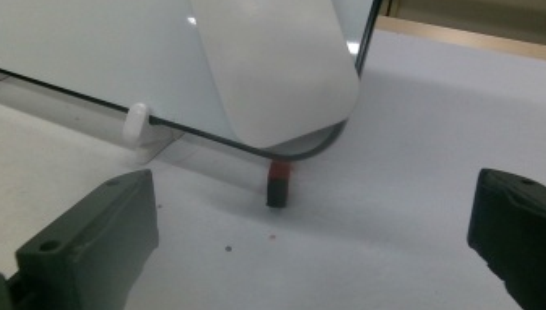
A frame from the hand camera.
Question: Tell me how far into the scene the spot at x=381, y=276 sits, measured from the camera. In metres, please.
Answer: In this image, the depth of the spot at x=381, y=276 is roughly 0.162m.

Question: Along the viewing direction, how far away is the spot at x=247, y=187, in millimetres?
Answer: The spot at x=247, y=187 has a depth from the camera of 199mm.

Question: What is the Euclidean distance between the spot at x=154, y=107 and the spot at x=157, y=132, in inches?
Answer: distance from the spot at x=154, y=107 to the spot at x=157, y=132 is roughly 0.7in

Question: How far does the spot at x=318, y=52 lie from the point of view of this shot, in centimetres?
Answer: The depth of the spot at x=318, y=52 is 15.6cm.

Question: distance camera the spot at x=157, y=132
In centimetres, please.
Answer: In camera coordinates, the spot at x=157, y=132 has a depth of 21.0cm.

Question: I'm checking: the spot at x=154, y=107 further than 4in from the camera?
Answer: Yes.

